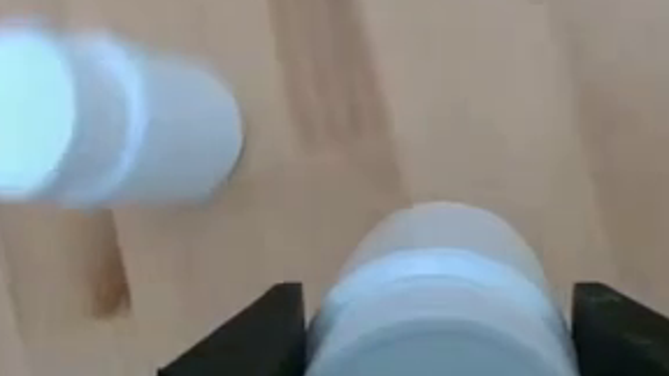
What is the distance between the camera and point 42,172 (inches)? Answer: Close to 6.3 inches.
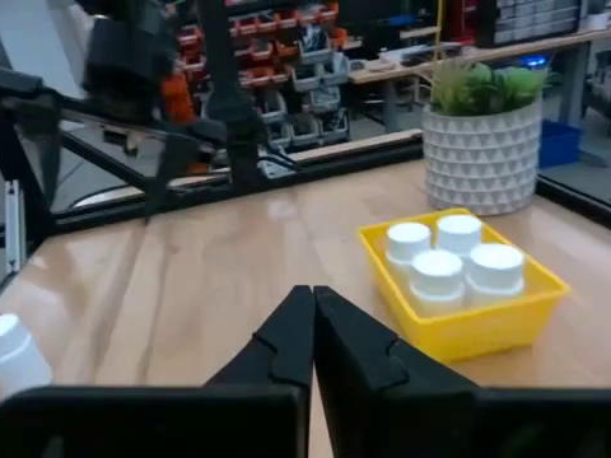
What is the distance between the camera and point 561,316 (inches)? Answer: Close to 14.0 inches.
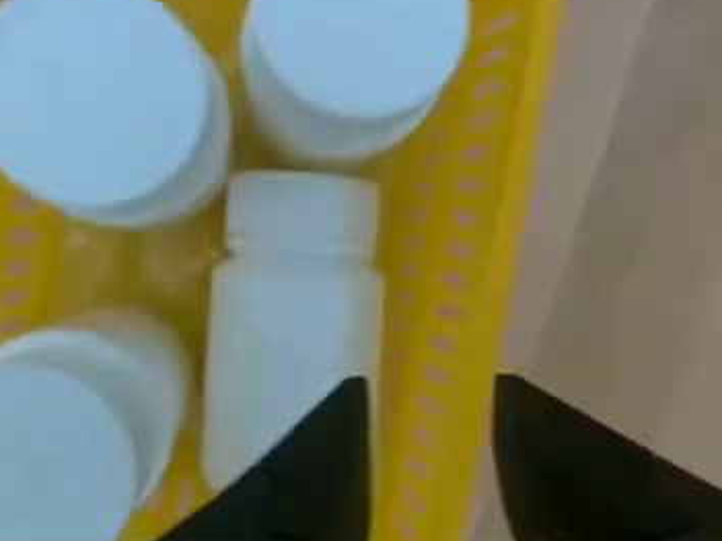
What is the distance between the camera and point 342,5 (inches)? Answer: Close to 4.5 inches.
